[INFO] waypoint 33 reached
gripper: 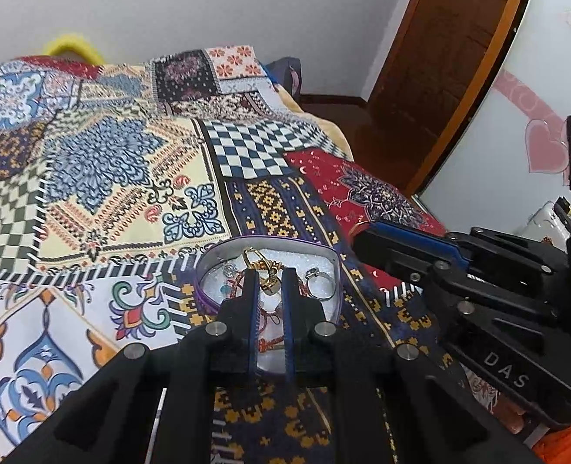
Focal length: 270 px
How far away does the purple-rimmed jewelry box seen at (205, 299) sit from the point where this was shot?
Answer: 15.8 cm
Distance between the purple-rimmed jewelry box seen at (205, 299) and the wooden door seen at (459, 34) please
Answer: 193.9 cm
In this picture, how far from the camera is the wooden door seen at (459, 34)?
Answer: 106.5 cm
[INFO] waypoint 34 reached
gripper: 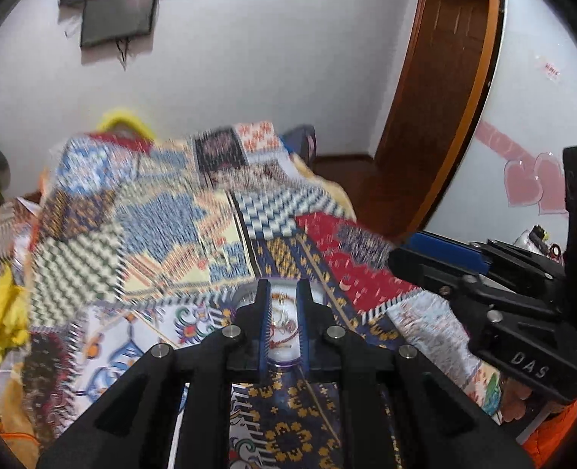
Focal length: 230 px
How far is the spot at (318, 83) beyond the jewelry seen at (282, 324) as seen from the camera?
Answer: 114.8 cm
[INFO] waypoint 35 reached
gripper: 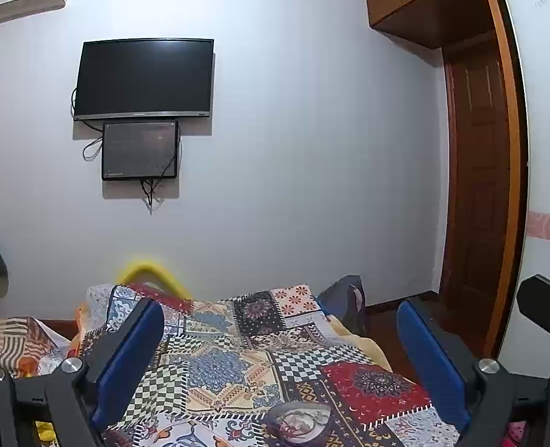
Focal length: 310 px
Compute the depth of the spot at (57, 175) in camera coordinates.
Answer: 130.4 cm
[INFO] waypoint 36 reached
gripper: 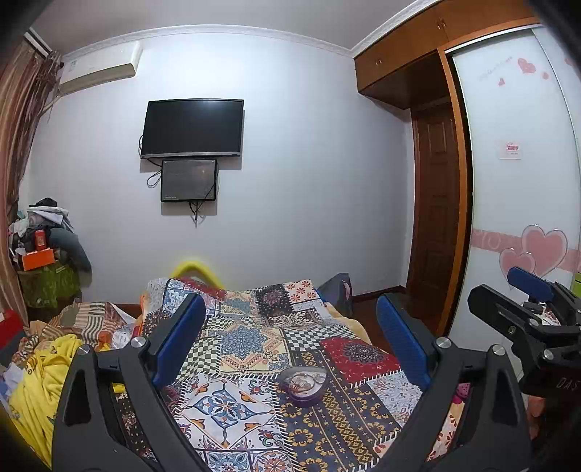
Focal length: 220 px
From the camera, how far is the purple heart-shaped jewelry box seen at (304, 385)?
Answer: 37.0 cm
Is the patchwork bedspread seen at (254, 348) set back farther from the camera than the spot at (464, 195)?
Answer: No
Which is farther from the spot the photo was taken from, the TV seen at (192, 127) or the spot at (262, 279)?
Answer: The spot at (262, 279)
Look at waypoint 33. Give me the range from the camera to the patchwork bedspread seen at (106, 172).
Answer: 19.9 cm
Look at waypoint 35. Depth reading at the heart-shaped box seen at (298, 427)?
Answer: 37.7 cm
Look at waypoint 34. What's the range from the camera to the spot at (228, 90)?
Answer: 114.7 cm
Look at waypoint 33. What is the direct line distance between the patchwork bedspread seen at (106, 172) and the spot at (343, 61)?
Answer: 189.2 cm
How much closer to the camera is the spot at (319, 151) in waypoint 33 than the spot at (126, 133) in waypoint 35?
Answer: 99.9 cm
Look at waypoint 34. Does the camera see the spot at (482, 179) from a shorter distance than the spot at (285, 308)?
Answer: No
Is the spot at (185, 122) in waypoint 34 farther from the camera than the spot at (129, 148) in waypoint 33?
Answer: Yes
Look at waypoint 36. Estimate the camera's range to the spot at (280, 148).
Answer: 159.9 cm
